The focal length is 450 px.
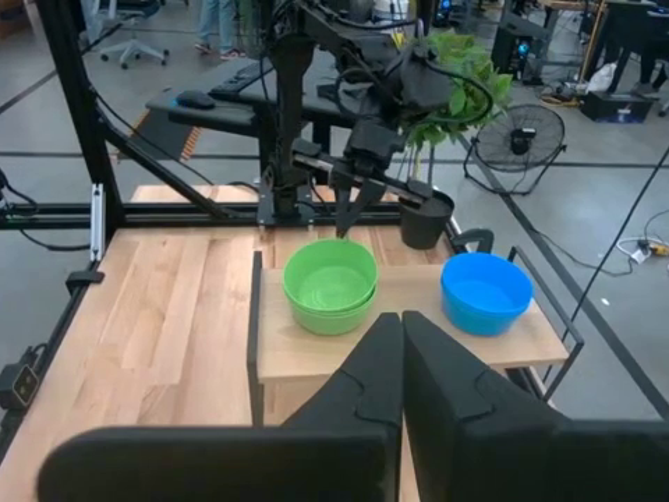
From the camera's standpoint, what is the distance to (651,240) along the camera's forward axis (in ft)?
8.296

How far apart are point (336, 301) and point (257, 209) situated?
0.473 metres

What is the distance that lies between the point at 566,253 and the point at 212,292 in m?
2.139

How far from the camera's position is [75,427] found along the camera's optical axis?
2.015 feet

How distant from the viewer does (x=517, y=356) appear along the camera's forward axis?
0.556 metres

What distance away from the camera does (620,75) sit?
4113 mm

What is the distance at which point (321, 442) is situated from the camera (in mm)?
35

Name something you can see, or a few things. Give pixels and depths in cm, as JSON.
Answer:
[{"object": "green bowl", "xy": [331, 285], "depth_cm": 62.4}]

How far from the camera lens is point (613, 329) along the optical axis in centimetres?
194.8

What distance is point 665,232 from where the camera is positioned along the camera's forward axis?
2.607 meters

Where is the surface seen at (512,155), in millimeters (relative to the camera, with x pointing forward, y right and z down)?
(2813, 1132, -607)

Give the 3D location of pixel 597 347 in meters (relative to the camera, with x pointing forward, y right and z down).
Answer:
(1.854, 1.120, 0.413)

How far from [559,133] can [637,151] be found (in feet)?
4.566

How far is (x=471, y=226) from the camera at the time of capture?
2533 millimetres

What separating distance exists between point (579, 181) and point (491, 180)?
653mm

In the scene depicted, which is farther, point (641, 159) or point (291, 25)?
point (641, 159)

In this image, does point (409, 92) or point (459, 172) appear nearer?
point (409, 92)

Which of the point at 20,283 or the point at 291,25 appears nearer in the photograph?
the point at 291,25
